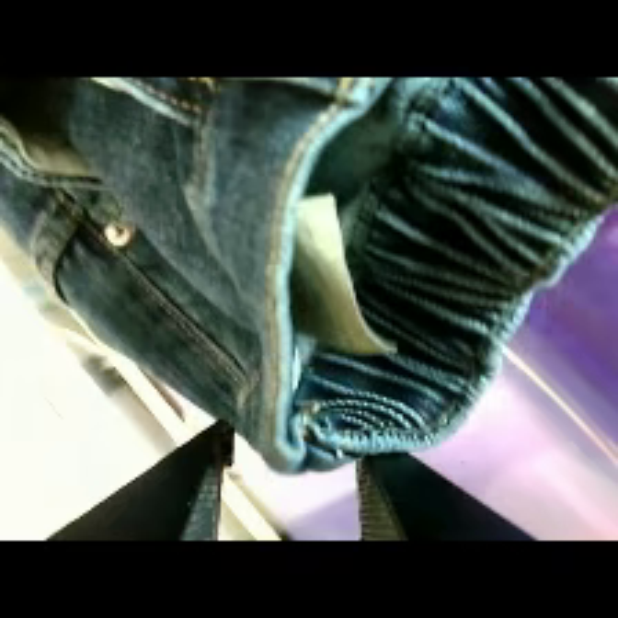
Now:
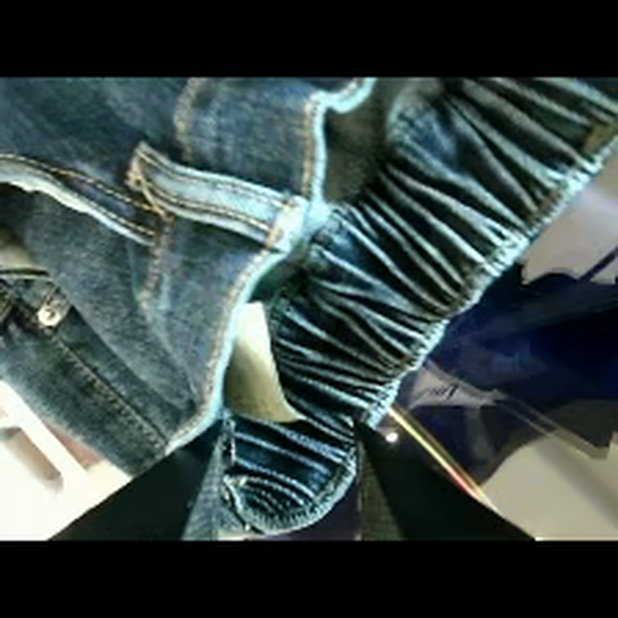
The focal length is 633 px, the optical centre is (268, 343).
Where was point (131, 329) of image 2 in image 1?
[187, 240]
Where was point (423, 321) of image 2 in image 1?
[566, 218]
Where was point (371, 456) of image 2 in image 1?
moved
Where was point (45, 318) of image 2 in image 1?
[113, 237]
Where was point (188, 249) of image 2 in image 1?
[238, 122]
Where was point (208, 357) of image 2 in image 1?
[264, 263]
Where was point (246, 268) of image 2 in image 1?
[307, 133]
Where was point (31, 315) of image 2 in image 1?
[99, 234]
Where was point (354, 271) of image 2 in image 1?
[468, 149]
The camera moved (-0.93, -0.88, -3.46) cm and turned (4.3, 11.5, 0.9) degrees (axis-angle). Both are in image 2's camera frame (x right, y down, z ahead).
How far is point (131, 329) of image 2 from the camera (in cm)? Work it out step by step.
Match in image 1: (187, 240)
Lens distortion: small
Corrected for the turn = (187, 240) rotated by (-4.3, -11.5, -0.9) degrees = (53, 287)
Disparity in x = 53 - 131 = -78 px
Pixels from centre = 53 - 268 = -215 px
Depth = (focal length * move right - pixels from centre * move ahead) / disparity = (633 * (-0.93) - (-215) * (-3.46)) / (-78) = (-588.69 - 743.9) / (-78) = -1332.59 / (-78) = 17.1 cm
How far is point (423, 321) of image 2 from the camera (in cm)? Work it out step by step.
Match in image 1: (566, 218)
Lens distortion: small
Corrected for the turn = (566, 218) rotated by (-4.3, -11.5, -0.9) degrees = (419, 270)
Disparity in y = 270 - 321 = -51 px
Pixels from centre = 270 - 343 = -73 px
Depth = (focal length * move down - pixels from centre * move ahead) / disparity = (633 * (-0.88) - (-73) * (-3.46)) / (-51) = (-557.04 - 252.58) / (-51) = -809.62 / (-51) = 15.9 cm
